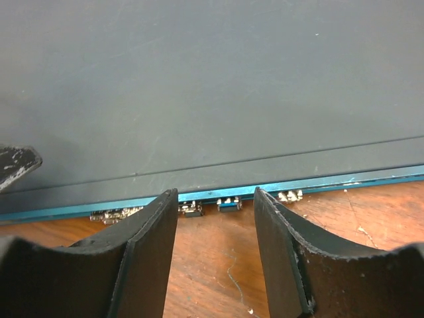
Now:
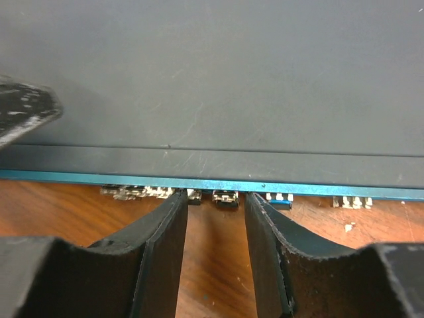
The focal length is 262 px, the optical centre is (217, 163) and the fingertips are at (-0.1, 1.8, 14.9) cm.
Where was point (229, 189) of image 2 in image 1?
[184, 200]
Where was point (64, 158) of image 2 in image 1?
[58, 196]
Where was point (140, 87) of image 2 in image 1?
[110, 132]
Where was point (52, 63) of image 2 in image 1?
[44, 125]
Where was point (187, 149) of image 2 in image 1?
[150, 174]
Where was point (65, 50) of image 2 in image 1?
[52, 113]
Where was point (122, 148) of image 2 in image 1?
[101, 181]
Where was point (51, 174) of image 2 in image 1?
[49, 210]
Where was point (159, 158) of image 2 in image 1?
[130, 184]
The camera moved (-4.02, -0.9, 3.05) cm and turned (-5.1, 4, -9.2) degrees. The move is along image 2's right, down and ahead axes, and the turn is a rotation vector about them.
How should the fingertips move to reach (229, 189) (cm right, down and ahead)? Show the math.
In image 1: (184, 200)
Lens distortion: small
With the camera's turn undone = (184, 200) rotated by (5.1, -4, 9.2) degrees = (162, 170)
Shift in x = 162 - 229 = -67 px
Pixels from centre = 162 - 217 = -55 px
Depth = (focal length * move right - pixels from centre * move ahead) / shift = (262 * (-4.02) - (-55) * 3.05) / (-67) = (-1053.24 - (-167.75)) / (-67) = -885.49 / (-67) = 13.2 cm
Right of the camera = (x - centre x) * depth / focal length = (229 - 217) * 13.2 / 262 = 0.6 cm
Down from the camera = (y - centre y) * depth / focal length = (189 - 163) * 13.2 / 262 = 1.3 cm
From the fingertips = (right, down, depth) - fingertips = (0.6, 1.3, 13.2) - (-0.1, 1.8, 14.9) = (0.7, -0.5, -1.7) cm
Between the fingers? maybe
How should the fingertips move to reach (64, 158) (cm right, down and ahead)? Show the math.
In image 1: (58, 196)
Lens distortion: small
With the camera's turn undone = (58, 196) rotated by (5.1, -4, 9.2) degrees = (31, 145)
Shift in x = 31 - 64 = -33 px
Pixels from centre = 31 - 217 = -186 px
Depth = (focal length * move right - pixels from centre * move ahead) / shift = (262 * (-4.02) - (-186) * 3.05) / (-33) = (-1053.24 - (-567.3)) / (-33) = -485.94 / (-33) = 14.7 cm
Right of the camera = (x - centre x) * depth / focal length = (64 - 217) * 14.7 / 262 = -8.6 cm
Down from the camera = (y - centre y) * depth / focal length = (158 - 163) * 14.7 / 262 = -0.3 cm
From the fingertips = (right, down, depth) - fingertips = (-8.6, -0.3, 14.7) - (-0.1, 1.8, 14.9) = (-8.5, -2.1, -0.2) cm
Between the fingers? no
